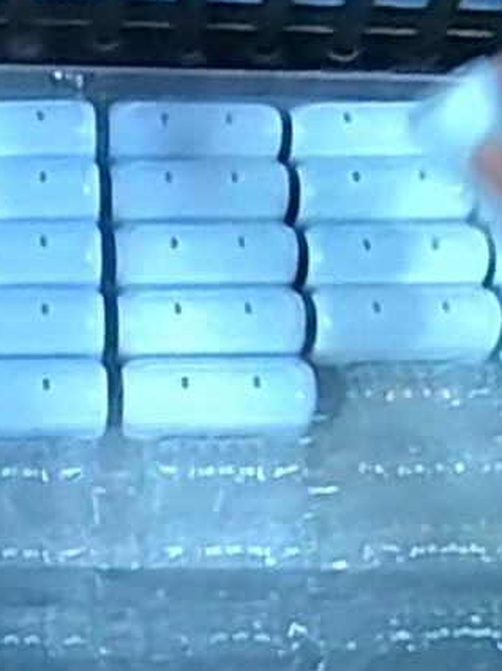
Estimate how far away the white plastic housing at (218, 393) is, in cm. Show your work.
Endpoints: (121, 398), (317, 396)
Real size ≈ 7.8 cm
Size in pixels = √((317 − 121)² + (398 − 396)²) = 196 px
Focal length ≈ 1240 px
Depth = focal length × real size / size in pixels = 1240 × 7.8 / 196 = 49.3 cm
